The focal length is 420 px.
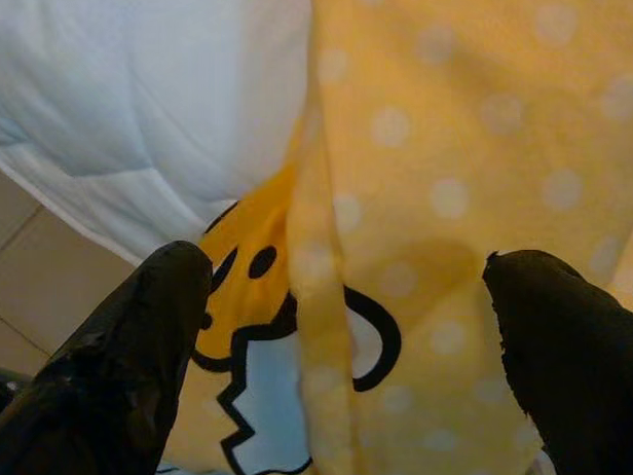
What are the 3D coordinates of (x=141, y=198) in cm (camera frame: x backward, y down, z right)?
(-22.5, -2.1, -9.4)

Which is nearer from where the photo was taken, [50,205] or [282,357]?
[282,357]

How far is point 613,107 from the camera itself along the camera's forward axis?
10.8 centimetres

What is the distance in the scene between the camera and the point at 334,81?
4.47 inches

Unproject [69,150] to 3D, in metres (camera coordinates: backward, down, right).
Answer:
(-0.237, -0.049, -0.140)

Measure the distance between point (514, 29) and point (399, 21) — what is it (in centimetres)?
3.0

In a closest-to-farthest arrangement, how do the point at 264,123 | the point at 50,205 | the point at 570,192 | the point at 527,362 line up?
the point at 527,362 → the point at 570,192 → the point at 264,123 → the point at 50,205

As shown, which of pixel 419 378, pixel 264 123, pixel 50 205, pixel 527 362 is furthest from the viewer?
pixel 50 205

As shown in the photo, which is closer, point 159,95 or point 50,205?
point 159,95

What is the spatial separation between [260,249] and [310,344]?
3.7cm

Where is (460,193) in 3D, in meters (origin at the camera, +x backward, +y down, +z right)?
(-0.114, -0.012, 0.039)

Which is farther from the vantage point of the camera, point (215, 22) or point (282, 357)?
point (215, 22)

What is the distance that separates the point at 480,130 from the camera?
0.112 metres

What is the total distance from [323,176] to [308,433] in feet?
0.327

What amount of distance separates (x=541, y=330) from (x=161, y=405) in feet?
0.230

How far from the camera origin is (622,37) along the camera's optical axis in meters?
0.105

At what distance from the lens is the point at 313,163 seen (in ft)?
0.392

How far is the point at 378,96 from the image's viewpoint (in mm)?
112

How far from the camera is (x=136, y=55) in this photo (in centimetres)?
19.9

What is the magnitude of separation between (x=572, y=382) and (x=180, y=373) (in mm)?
69

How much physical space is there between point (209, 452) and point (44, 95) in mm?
200

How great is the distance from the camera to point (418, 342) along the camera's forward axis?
12.9cm

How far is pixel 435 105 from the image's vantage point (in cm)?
11.1
